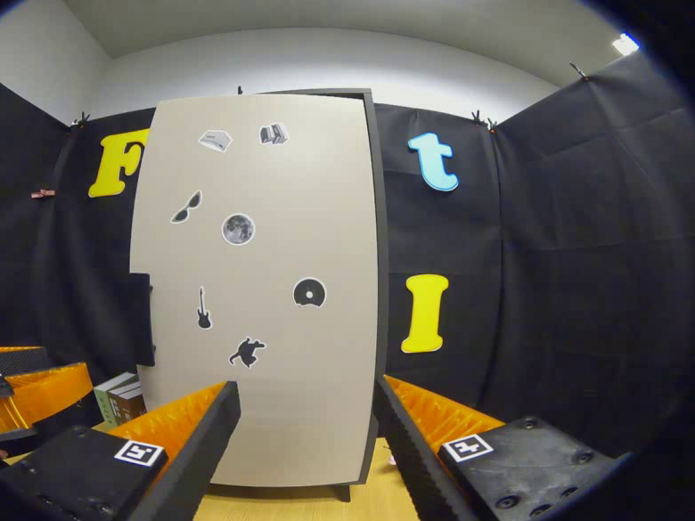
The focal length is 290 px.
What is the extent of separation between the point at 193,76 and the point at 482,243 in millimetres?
1428

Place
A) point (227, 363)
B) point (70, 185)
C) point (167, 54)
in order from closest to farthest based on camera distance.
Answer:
point (227, 363)
point (70, 185)
point (167, 54)

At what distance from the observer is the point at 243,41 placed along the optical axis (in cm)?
93.1

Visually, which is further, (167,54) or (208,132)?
(167,54)

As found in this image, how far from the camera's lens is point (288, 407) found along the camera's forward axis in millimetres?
353

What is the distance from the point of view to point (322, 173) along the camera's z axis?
0.38 meters

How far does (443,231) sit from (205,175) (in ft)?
2.52

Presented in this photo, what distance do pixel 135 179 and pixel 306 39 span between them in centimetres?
108.1

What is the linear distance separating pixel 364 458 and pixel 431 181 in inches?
35.43

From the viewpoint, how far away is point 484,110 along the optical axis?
102.9 centimetres

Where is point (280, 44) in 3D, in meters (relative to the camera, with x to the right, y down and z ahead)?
(-0.259, -1.152, 0.952)

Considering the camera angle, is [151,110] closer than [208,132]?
No

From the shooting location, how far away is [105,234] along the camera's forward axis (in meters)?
0.73

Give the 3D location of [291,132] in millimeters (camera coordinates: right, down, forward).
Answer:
(-77, -218, 382)

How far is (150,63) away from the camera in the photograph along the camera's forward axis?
0.84 m

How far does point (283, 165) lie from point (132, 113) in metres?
1.02

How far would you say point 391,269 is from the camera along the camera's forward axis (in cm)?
87.7

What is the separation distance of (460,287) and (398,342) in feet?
0.96

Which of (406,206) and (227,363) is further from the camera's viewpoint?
(406,206)

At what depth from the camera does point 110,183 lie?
74.4cm

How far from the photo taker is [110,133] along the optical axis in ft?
2.46

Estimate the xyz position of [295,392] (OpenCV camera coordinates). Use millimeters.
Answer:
(-66, 210, 356)

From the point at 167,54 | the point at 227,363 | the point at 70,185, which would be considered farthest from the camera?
the point at 167,54
